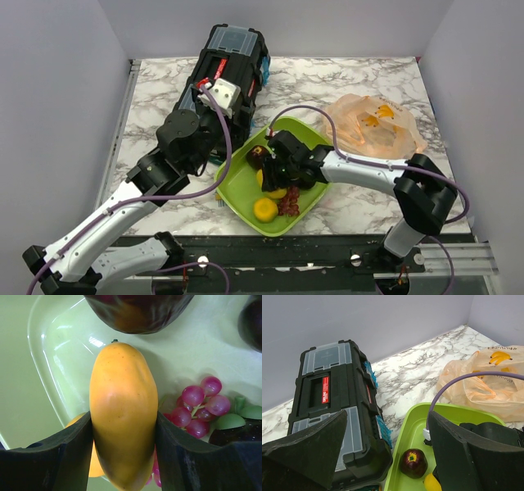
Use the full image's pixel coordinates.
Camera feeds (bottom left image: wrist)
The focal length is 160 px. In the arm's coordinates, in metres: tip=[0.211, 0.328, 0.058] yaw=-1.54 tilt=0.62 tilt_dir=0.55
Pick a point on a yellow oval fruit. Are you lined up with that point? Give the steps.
Yellow oval fruit: pixel (123, 417)
Going straight down, the gripper lands at: (125, 415)
Error right in the picture ≈ 0.014 m
Error up in the picture ≈ 0.019 m
Picture right, in the arm's axes = (cos(yaw), sin(yaw)) = (cos(-1.54), sin(-1.54)) = (0.031, -1.000)
Picture up, in the arm's axes = (-sin(yaw), cos(yaw)) = (1.000, 0.031)
Move = error right × picture right + error up × picture up = 0.014 × (0.031, -1.000) + 0.019 × (1.000, 0.031) = (0.019, -0.013) m
Target = tip + move = (0.211, 0.328) + (0.019, -0.013) = (0.230, 0.315) m
Length of the move = √(0.019² + (-0.013)²) = 0.023 m
Lined up (within 0.02 m)? 0.023 ≥ 0.02, so no
